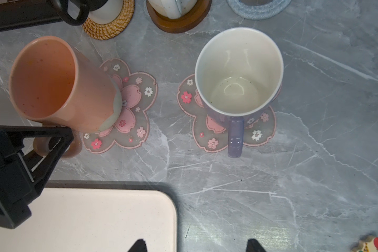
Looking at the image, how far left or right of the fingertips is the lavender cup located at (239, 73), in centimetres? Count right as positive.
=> +6.3
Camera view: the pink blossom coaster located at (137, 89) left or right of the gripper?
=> left
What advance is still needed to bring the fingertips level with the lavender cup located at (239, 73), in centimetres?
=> 20.0
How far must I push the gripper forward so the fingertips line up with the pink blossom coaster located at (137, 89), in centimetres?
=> 24.0
